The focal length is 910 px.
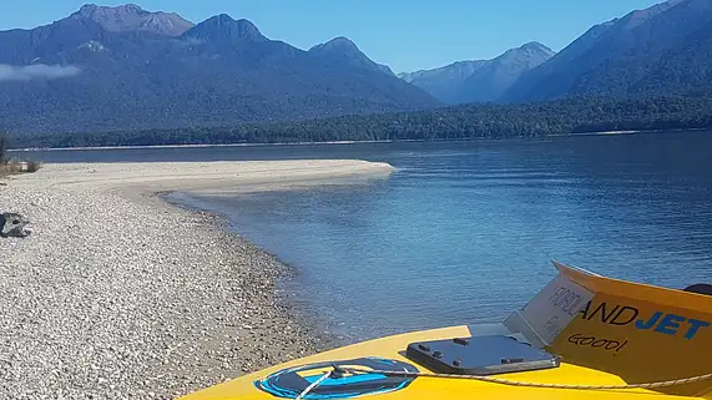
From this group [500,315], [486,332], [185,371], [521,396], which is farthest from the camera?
[500,315]

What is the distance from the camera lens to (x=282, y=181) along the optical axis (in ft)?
171

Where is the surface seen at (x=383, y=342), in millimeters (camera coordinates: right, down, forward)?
(171, 882, 5612)

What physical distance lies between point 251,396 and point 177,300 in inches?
350

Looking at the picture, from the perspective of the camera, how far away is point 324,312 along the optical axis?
44.3 feet

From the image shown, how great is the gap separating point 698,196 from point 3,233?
25304 millimetres

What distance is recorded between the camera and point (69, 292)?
13.0 m

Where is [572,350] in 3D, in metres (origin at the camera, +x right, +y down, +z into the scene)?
(1.24, 0.87, 5.08)

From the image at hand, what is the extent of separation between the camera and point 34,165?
5318cm

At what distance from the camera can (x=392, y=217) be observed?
3046cm

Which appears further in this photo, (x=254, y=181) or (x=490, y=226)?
(x=254, y=181)

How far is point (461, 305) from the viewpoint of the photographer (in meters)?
14.1

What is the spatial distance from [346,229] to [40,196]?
9.59 metres

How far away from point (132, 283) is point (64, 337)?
432cm

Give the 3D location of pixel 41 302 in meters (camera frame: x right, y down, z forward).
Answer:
(-3.99, 1.32, 12.10)

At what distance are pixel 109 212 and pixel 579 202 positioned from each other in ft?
56.1

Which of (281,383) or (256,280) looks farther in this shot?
(256,280)

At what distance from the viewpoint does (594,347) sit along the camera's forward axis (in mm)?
4981

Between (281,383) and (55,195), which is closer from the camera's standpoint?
(281,383)

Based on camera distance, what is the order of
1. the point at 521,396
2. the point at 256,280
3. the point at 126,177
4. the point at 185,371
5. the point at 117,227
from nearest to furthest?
1. the point at 521,396
2. the point at 185,371
3. the point at 256,280
4. the point at 117,227
5. the point at 126,177

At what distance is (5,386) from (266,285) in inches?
317

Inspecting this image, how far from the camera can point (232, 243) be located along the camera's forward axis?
22008 mm

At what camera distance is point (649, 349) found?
4697mm
